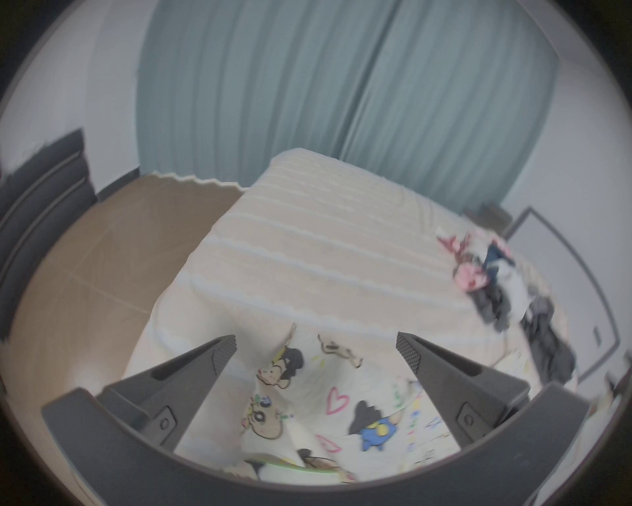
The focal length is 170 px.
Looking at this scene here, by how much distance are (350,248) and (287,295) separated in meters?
0.155

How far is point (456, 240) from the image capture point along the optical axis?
1.447 feet

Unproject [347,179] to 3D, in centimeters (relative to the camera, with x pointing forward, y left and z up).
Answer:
(62.5, -12.2, 28.3)

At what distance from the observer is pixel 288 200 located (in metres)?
0.379

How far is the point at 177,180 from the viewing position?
3.658 feet

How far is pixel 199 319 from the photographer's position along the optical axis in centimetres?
15.2

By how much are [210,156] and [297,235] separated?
125.9cm

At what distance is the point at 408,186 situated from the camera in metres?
1.190

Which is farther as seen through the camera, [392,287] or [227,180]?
[227,180]

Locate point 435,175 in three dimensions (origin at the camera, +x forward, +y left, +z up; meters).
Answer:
(1.101, -0.940, 0.606)

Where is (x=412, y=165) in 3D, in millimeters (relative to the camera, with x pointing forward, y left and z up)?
(1064, -710, 640)

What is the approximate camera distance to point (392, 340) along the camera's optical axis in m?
0.194

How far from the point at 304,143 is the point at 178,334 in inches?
46.41

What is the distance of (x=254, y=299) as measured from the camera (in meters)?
0.189

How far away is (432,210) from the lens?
73.6cm

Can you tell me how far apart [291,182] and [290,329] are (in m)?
0.407

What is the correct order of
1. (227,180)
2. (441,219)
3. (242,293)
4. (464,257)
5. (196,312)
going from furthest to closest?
(227,180), (441,219), (464,257), (242,293), (196,312)

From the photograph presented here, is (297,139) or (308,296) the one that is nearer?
(308,296)

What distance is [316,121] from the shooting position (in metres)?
0.900

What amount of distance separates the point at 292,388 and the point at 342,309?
12.0 centimetres

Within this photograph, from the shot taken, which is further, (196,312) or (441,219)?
(441,219)

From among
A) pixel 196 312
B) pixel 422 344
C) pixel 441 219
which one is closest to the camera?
pixel 422 344

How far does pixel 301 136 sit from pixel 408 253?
101.6 cm
